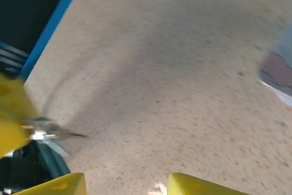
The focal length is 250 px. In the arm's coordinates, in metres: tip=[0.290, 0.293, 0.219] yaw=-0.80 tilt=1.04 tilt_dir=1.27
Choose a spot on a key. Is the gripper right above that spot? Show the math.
Key: at (59, 134)
Going straight down, the gripper lands at: (261, 191)
Offset right in the picture ≈ -0.056 m
Offset up in the picture ≈ 0.031 m
Picture right, in the arm's axes = (cos(yaw), sin(yaw)) = (cos(-0.80), sin(-0.80)) = (0.697, -0.717)
Picture up, in the arm's axes = (-sin(yaw), cos(yaw)) = (0.717, 0.697)
Move = offset right · picture right + offset up · picture up = -0.056 · (0.697, -0.717) + 0.031 · (0.717, 0.697) = (-0.017, 0.062) m
Target = tip + move = (0.290, 0.293) + (-0.017, 0.062) = (0.273, 0.355) m
Length of the move = √((-0.017)² + 0.062²) = 0.064 m
Lined up (within 0.02 m)? 0.064 ≥ 0.02, so no
